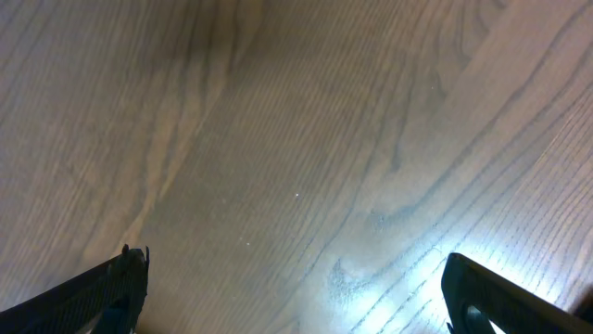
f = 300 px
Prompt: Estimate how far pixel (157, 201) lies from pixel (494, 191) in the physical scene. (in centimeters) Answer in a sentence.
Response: The actual distance between pixel (494, 191) and pixel (157, 201) is close to 32.1 centimetres.

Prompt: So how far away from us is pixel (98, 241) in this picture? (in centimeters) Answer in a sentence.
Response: From the look of it, pixel (98, 241) is 31.6 centimetres from the camera.

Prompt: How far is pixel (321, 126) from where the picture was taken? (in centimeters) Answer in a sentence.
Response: The camera depth at pixel (321, 126) is 28.0 centimetres.

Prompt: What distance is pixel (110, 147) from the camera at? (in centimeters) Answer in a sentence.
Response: The z-distance from the camera to pixel (110, 147) is 30.5 centimetres.

